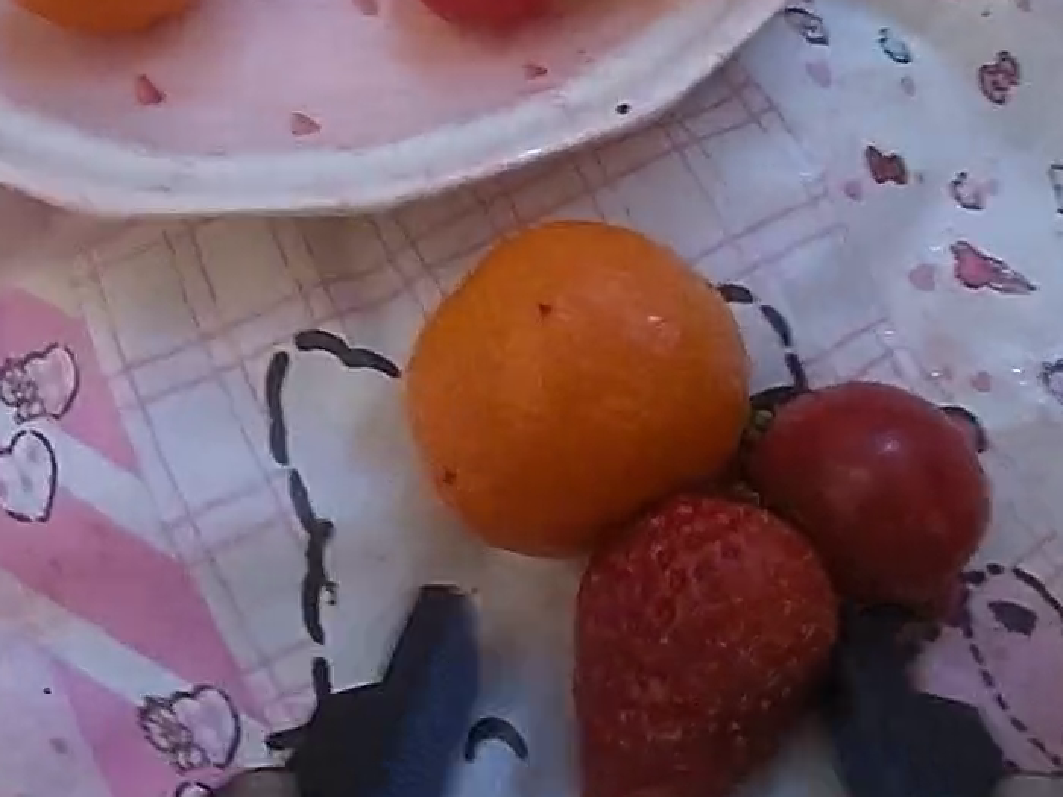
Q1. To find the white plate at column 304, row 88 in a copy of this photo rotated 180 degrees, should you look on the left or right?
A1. right

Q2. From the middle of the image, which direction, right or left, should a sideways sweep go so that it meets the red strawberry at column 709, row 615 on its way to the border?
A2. right

